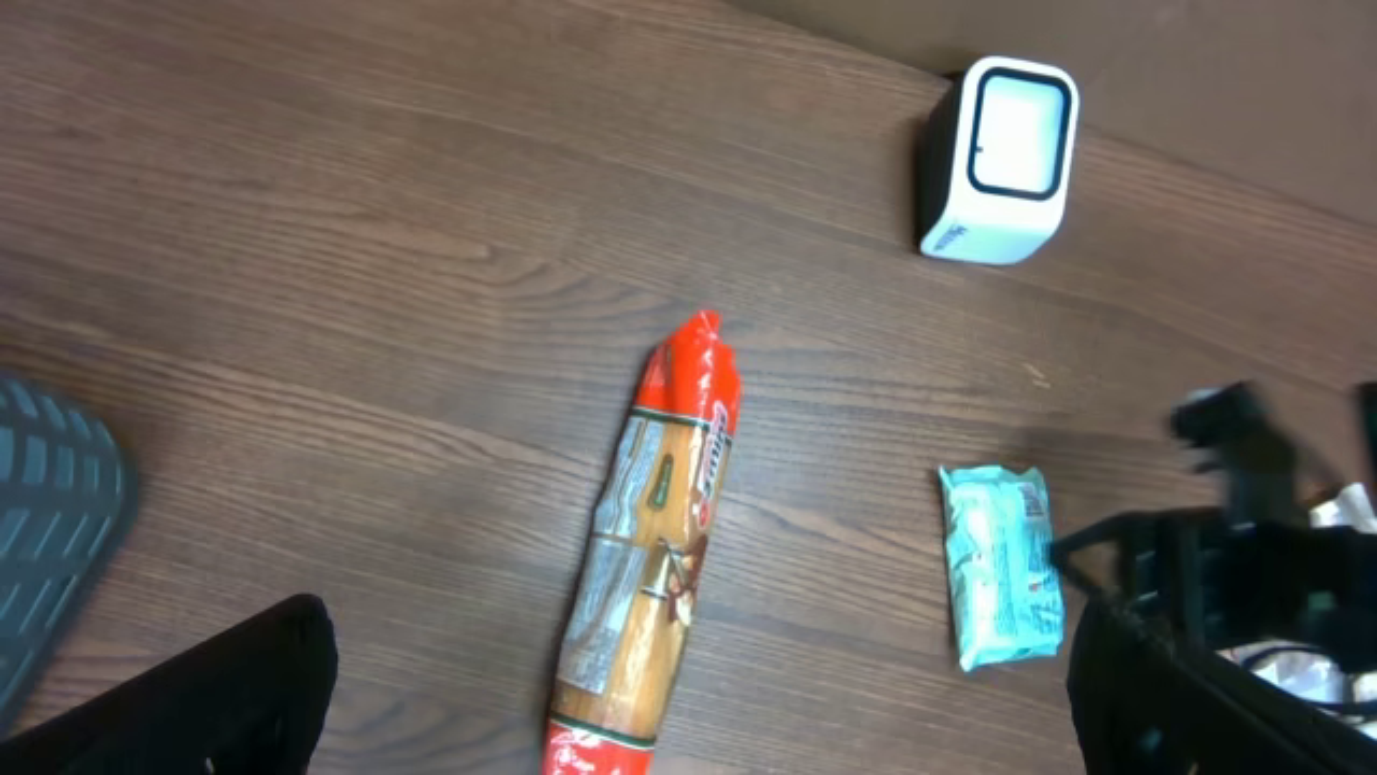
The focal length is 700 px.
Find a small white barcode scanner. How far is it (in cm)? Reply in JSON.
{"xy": [1001, 121], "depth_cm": 47.4}
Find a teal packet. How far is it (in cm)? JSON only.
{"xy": [1001, 573], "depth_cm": 45.8}
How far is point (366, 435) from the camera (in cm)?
42.5
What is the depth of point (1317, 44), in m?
0.479
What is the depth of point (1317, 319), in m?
0.594
